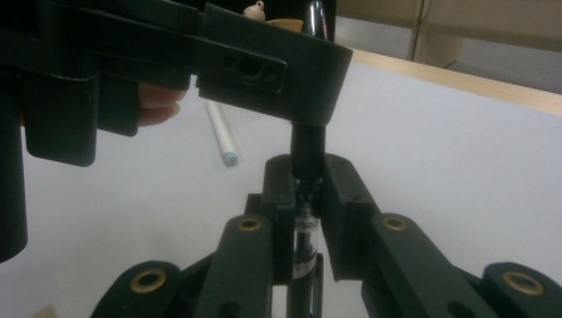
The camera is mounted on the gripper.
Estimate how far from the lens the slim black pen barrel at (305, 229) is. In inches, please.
3.7

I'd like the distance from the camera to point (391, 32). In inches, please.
98.7

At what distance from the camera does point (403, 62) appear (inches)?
18.4

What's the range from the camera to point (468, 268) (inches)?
6.9

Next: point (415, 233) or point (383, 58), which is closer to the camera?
point (415, 233)

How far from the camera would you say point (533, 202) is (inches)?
8.2

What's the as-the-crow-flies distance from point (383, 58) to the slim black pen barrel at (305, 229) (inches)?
18.5

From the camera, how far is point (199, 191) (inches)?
9.9

